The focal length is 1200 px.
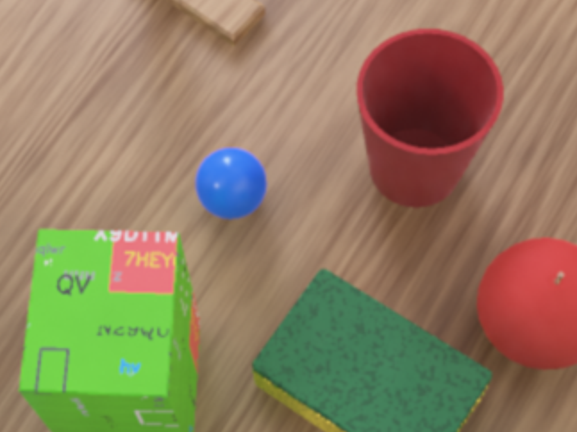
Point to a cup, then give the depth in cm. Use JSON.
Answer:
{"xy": [426, 111], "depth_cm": 68.6}

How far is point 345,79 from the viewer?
72.0cm

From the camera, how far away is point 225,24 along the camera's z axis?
72.3 cm

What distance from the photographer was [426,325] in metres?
0.658

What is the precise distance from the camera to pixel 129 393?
513mm

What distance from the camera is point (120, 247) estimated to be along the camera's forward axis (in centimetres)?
54.1

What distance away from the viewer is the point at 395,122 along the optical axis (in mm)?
691

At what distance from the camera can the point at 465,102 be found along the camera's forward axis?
0.659m
